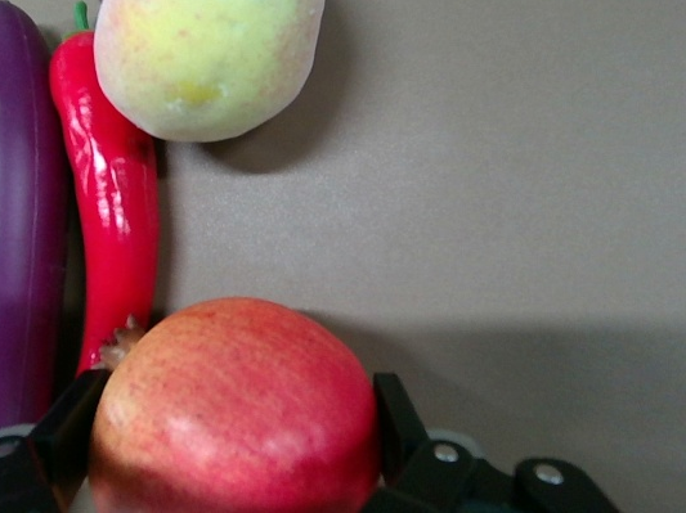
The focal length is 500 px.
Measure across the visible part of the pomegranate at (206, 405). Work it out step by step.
Physical span: about 7.0 cm
Endpoints: (99, 405), (375, 405)
Apparent span = 375 - 99 = 276 px
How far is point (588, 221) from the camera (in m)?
0.161
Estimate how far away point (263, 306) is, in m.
0.140
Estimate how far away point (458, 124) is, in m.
0.174
